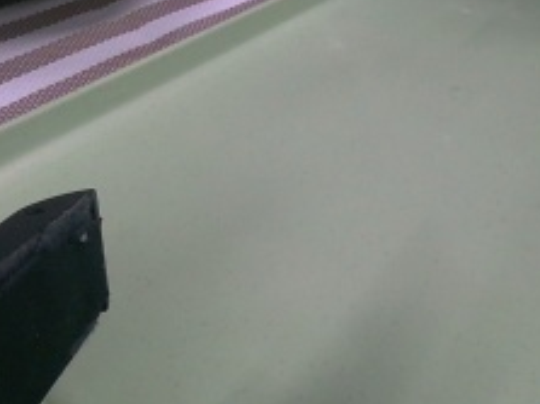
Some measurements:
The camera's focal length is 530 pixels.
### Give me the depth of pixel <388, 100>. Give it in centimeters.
23 centimeters

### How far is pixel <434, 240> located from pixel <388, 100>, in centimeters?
8 centimeters

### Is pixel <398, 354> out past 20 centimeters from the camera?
no

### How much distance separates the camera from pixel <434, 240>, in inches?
7 inches

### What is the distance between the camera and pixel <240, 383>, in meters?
0.15 meters

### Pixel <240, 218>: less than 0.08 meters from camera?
no

